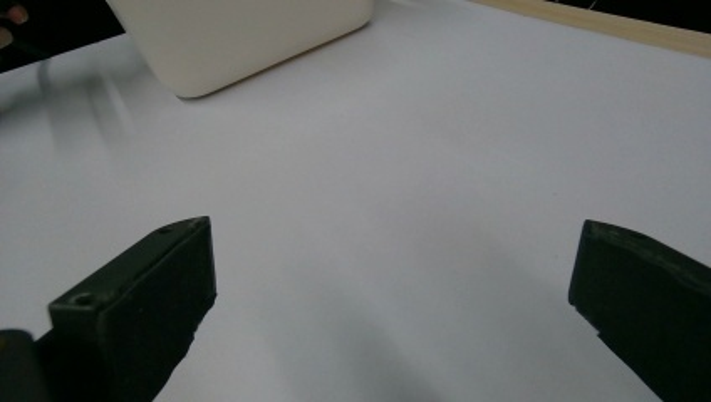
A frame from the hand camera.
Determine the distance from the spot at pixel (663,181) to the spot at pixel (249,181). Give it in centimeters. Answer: 25.4 centimeters
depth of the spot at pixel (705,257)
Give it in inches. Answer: 6.7 inches
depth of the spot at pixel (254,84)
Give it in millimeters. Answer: 359 millimeters
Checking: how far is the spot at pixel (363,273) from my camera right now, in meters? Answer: 0.192 meters
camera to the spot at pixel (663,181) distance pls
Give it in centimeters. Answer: 20.3 centimeters
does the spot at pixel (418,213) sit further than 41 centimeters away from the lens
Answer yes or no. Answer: no
